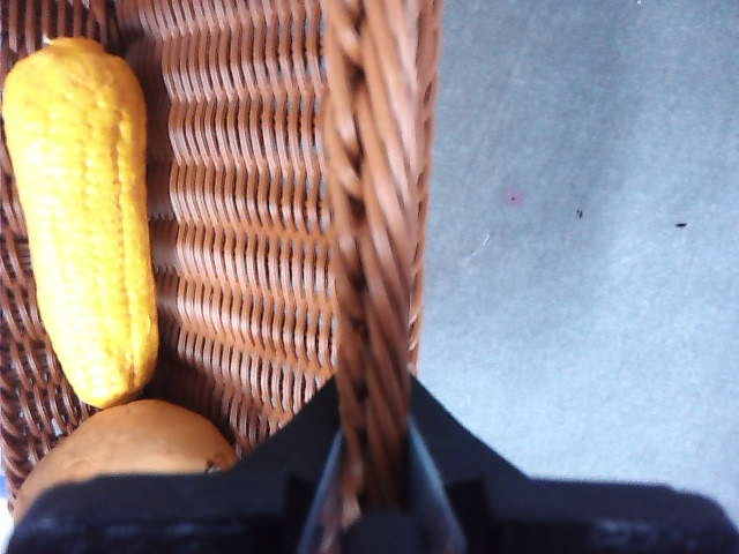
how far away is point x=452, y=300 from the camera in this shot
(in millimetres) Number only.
318
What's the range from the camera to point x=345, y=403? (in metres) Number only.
0.100
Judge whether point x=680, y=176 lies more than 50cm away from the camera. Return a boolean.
False
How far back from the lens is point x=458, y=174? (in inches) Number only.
12.0
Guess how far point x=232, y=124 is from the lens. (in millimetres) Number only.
184
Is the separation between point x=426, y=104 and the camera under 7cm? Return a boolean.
False
